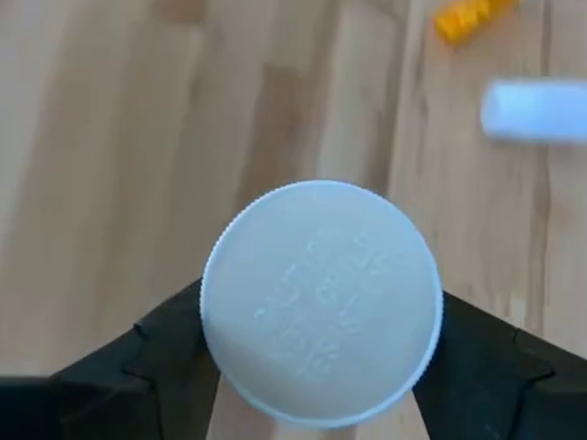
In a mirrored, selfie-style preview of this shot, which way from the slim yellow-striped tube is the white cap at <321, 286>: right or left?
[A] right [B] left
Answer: [A]
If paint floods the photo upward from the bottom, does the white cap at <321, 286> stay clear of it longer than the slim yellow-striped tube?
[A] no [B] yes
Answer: [A]
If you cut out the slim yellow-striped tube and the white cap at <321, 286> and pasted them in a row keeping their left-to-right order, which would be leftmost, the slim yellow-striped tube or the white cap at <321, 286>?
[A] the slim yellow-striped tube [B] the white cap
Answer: [B]
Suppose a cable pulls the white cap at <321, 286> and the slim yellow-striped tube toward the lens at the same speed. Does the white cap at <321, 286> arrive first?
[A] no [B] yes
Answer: [B]
